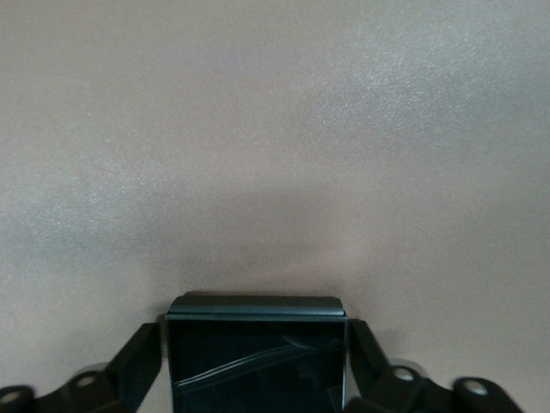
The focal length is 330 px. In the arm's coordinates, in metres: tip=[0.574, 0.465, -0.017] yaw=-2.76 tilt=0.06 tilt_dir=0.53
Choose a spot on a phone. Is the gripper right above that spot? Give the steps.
Phone: pixel (254, 357)
Where the gripper would land: (255, 329)
Error right in the image ~ 0.004 m
Error up in the image ~ 0.005 m (measured parallel to the ground, though from here the point appears below the landing spot)
Image right, in the arm's axes = (cos(yaw), sin(yaw)) = (cos(-2.76), sin(-2.76)) = (-0.928, -0.372)
Image up, in the arm's axes = (-sin(yaw), cos(yaw)) = (0.372, -0.928)
Move = error right * image right + error up * image up = 0.004 * (-0.928, -0.372) + 0.005 * (0.372, -0.928) = (-0.002, -0.006) m
New position = tip + move = (0.574, 0.465) + (-0.002, -0.006) = (0.572, 0.459) m
Distance to move = sqrt((-0.002)**2 + (-0.006)**2) = 0.006 m
Lined up (within 0.02 m)? 0.006 < 0.02, so yes
